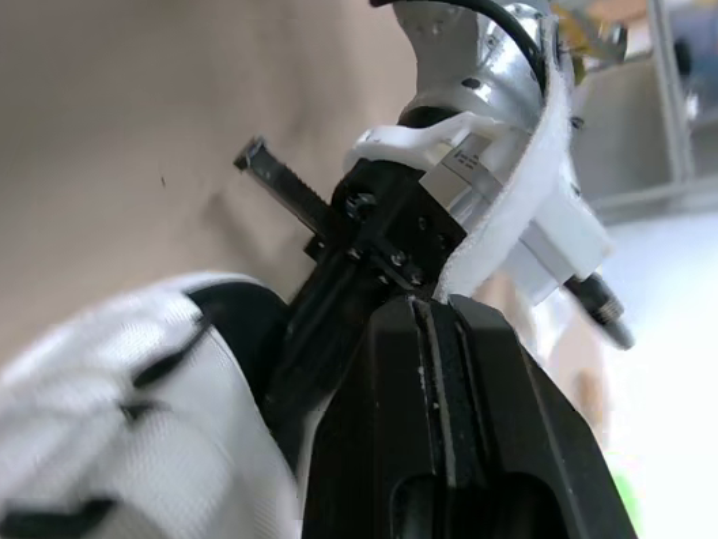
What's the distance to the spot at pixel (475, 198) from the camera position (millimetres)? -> I'd estimate 163 millimetres.
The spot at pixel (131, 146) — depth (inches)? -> I'd estimate 7.2 inches.
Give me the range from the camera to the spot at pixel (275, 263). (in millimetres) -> I'd estimate 230 millimetres.
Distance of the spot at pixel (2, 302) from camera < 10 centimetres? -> nope
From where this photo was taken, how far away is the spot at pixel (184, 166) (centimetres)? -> The depth is 19.9 centimetres.
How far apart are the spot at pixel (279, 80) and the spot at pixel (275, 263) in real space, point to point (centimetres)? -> 8.7 centimetres
